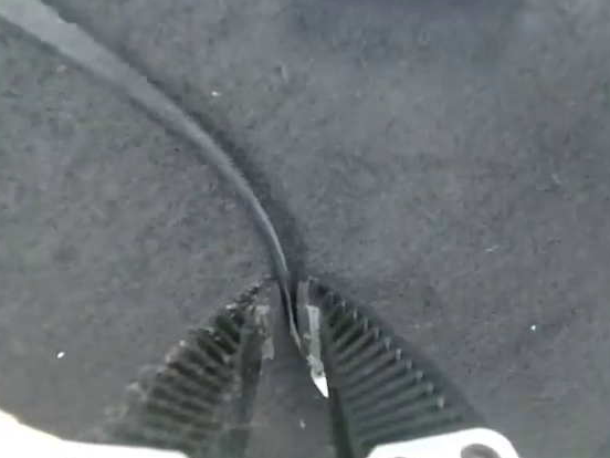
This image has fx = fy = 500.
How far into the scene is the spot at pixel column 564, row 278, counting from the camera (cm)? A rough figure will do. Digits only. 13
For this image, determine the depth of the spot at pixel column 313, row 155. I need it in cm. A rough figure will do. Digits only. 11
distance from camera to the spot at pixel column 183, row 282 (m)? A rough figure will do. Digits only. 0.12
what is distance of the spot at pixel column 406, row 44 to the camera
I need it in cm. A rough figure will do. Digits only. 11
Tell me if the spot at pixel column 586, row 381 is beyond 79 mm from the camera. Yes.
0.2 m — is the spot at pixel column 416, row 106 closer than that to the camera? Yes.
